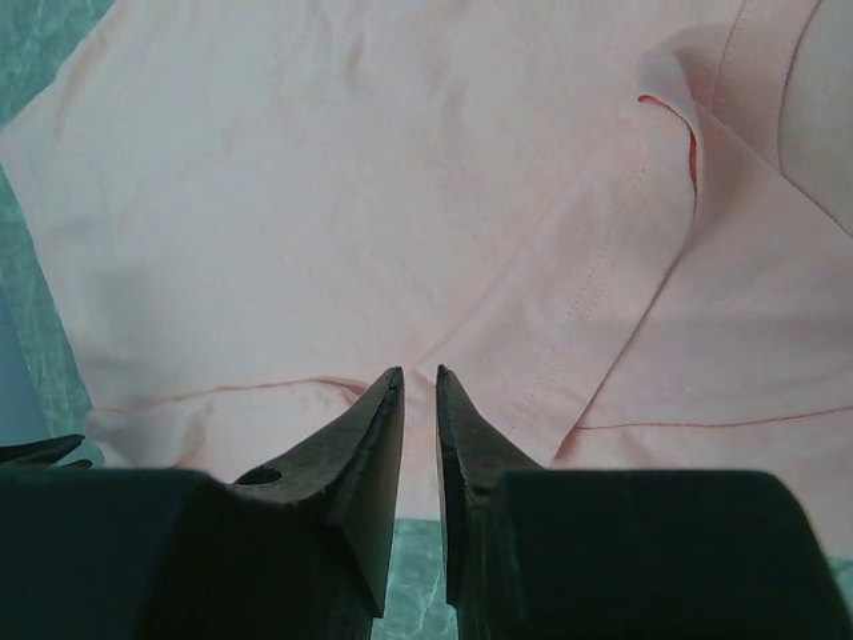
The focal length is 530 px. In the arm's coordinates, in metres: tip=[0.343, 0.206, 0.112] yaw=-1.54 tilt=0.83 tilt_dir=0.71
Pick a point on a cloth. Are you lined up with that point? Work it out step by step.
Cloth: at (285, 200)
Going straight down, the gripper lands at: (555, 311)
Offset right in the picture ≈ -0.164 m
Offset up in the picture ≈ 0.044 m
Picture right, in the arm's axes = (cos(yaw), sin(yaw)) = (cos(-1.54), sin(-1.54)) = (0.031, -1.000)
Picture up, in the arm's axes = (-sin(yaw), cos(yaw)) = (1.000, 0.031)
Move = offset right × picture right + offset up × picture up = -0.164 × (0.031, -1.000) + 0.044 × (1.000, 0.031) = (0.039, 0.165) m
Target = tip + move = (0.343, 0.206) + (0.039, 0.165) = (0.382, 0.371) m
Length of the move = √(0.039² + 0.165²) = 0.170 m
Lined up (within 0.02 m)? 0.170 ≥ 0.02, so no
